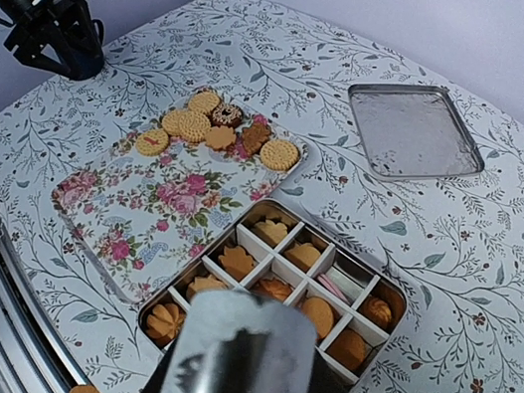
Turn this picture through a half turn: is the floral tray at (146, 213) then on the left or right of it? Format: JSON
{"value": "right"}
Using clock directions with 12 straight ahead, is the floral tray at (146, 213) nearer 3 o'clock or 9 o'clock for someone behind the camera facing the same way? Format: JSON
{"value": "9 o'clock"}
